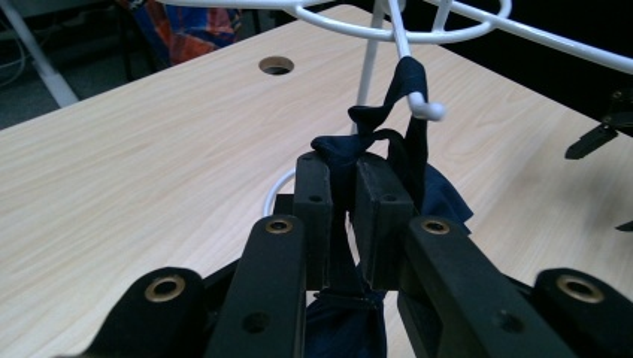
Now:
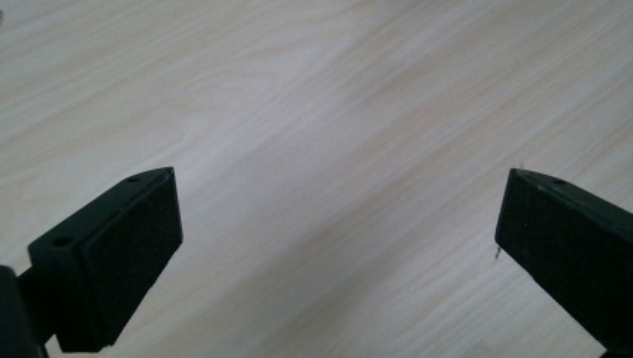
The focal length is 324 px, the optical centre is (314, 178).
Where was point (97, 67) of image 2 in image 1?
out of view
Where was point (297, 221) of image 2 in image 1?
out of view
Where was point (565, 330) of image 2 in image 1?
out of view
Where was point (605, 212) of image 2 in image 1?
on the gripper
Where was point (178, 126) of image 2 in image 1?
out of view
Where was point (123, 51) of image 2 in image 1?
out of view
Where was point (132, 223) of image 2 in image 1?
on the gripper
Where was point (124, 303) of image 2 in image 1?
on the gripper
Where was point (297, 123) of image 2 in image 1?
out of view
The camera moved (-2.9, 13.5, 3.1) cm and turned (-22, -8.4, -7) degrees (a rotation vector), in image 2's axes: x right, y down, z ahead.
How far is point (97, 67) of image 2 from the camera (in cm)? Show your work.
Match in image 1: out of view, so can't triangulate
Depth ≈ 20.8 cm
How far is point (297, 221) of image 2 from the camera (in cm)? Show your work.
Match in image 1: out of view, so can't triangulate
Depth ≈ 17.9 cm
